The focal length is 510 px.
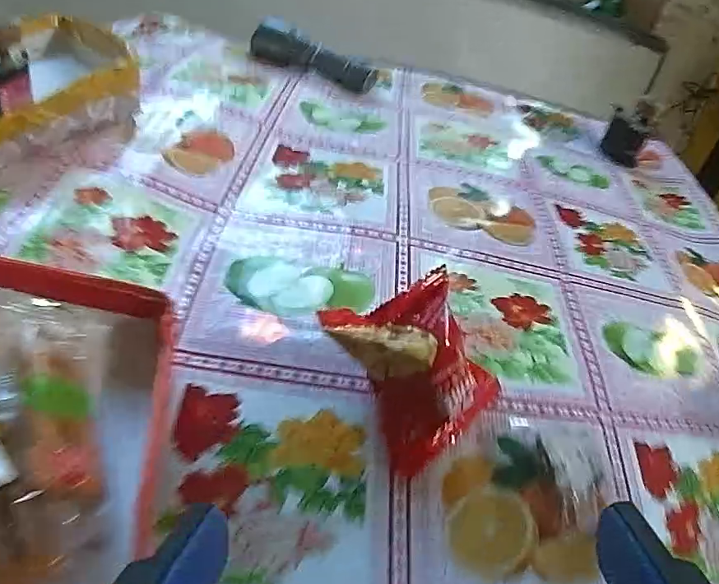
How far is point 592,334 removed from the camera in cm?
30.1

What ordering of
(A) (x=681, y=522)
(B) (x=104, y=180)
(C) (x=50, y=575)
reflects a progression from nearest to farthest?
(C) (x=50, y=575)
(A) (x=681, y=522)
(B) (x=104, y=180)

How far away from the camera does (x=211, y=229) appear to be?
0.995ft

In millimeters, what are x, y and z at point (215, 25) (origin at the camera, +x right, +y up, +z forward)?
(-353, 647, 1062)

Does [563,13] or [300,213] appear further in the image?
[563,13]

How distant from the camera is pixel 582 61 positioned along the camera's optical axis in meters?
1.128

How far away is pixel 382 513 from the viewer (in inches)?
7.70

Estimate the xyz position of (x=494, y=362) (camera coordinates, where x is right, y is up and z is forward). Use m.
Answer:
(0.073, -0.038, 0.267)

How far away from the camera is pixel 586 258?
0.361m

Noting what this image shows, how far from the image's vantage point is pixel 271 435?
21.5cm

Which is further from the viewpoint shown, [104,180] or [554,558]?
[104,180]

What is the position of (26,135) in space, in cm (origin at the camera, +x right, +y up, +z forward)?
(-22.1, 11.3, 27.2)

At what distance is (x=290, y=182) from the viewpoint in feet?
1.184

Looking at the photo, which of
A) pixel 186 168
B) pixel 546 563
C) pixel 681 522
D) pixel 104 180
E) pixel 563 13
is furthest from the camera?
pixel 563 13

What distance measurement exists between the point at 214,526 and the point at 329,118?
416 millimetres

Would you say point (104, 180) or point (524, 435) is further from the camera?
point (104, 180)

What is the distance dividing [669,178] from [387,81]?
35.7 centimetres

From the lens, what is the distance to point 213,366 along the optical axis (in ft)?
0.771

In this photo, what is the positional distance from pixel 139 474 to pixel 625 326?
30.6 cm

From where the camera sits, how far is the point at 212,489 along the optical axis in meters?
0.191

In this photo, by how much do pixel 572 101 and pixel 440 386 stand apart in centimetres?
126.1

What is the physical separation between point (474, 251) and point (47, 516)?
293mm

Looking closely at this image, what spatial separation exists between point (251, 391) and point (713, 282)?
0.416 meters
